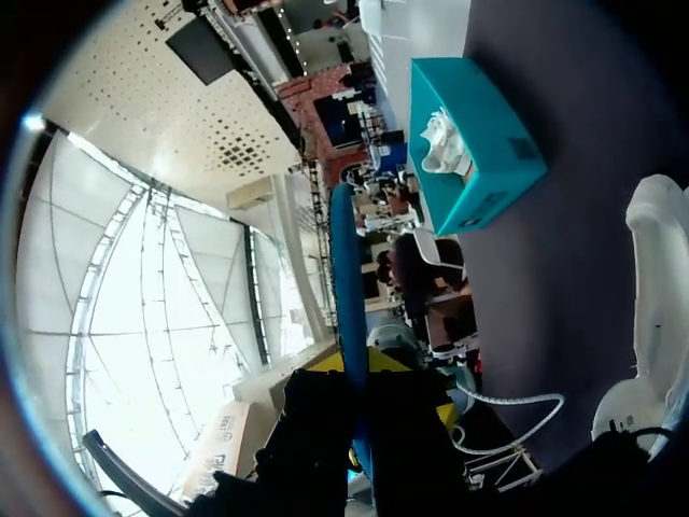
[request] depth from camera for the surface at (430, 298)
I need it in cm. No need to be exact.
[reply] 237 cm
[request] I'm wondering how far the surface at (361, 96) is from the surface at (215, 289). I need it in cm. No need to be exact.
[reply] 750 cm
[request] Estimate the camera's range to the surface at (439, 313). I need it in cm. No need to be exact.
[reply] 228 cm
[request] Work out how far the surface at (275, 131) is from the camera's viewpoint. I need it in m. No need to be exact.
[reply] 5.81 m
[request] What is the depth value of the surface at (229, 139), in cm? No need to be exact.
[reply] 545 cm
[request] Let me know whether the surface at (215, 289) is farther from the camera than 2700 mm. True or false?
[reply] true
